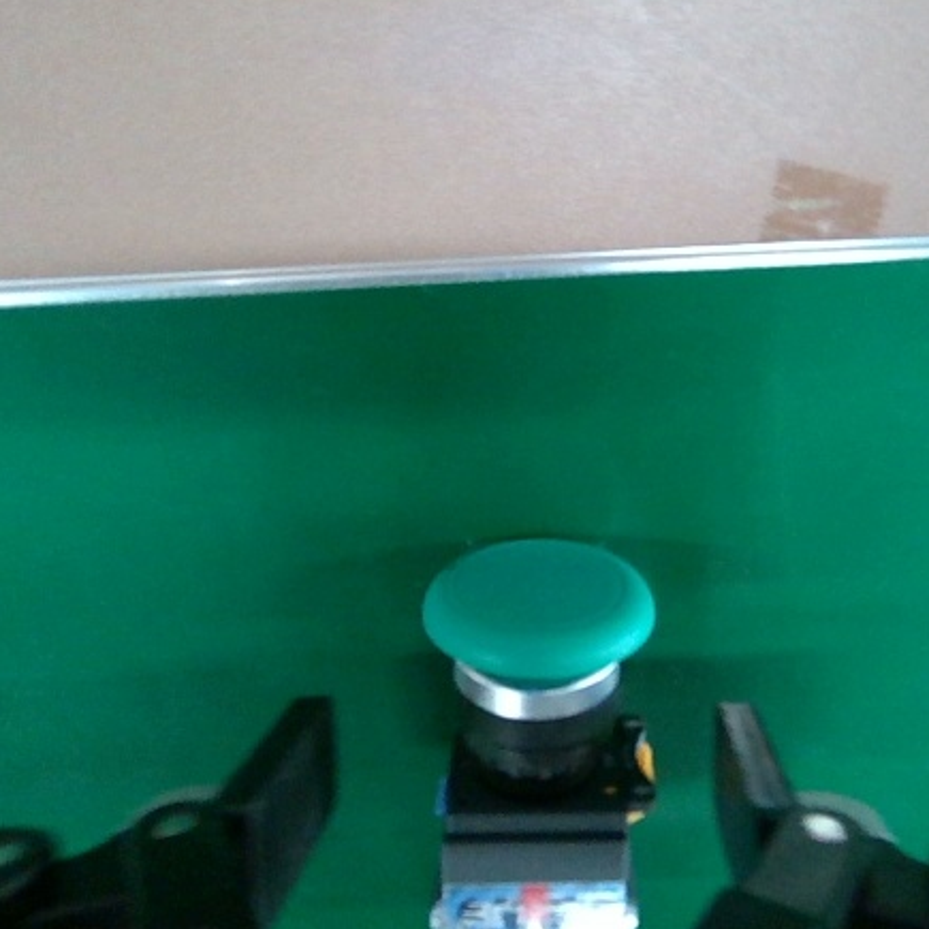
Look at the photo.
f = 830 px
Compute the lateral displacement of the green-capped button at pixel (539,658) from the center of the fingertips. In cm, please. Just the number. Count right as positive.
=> 0.3
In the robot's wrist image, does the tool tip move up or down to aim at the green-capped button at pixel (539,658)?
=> up
